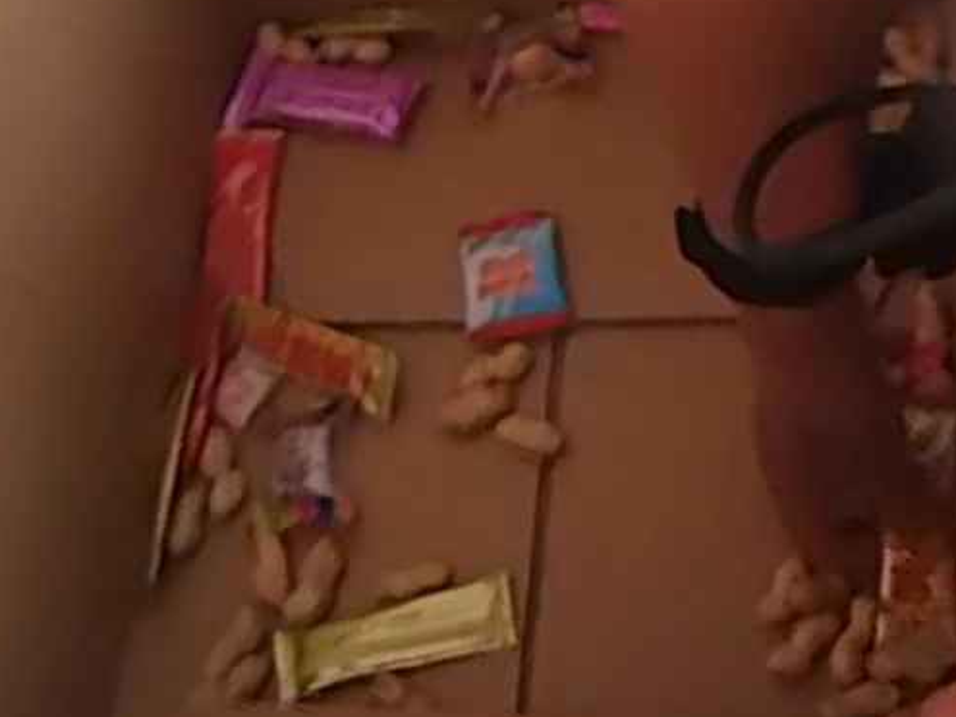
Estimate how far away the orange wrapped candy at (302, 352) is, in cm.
69.6
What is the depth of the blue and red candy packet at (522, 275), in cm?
70.8
